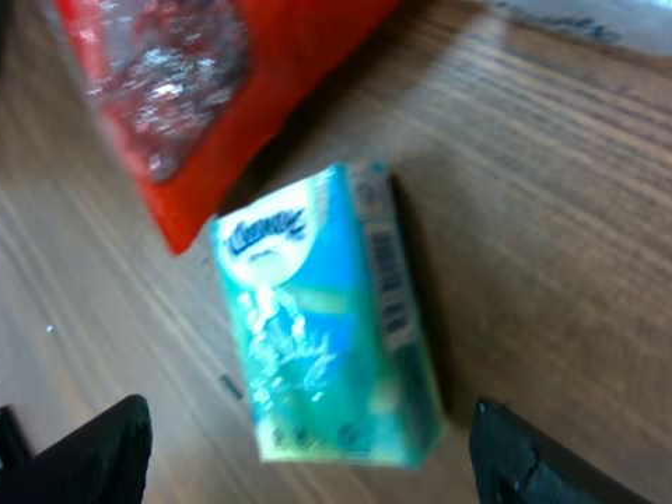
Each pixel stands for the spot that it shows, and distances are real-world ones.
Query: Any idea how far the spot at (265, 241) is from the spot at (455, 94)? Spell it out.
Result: Six centimetres.
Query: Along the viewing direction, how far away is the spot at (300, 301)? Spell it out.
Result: Eleven centimetres.
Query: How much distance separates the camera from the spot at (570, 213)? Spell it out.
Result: Eleven centimetres.
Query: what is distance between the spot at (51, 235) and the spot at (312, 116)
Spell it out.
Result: Twenty centimetres.
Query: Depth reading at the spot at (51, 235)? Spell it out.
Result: Twenty-six centimetres.
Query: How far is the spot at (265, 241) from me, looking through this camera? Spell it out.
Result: Twelve centimetres.
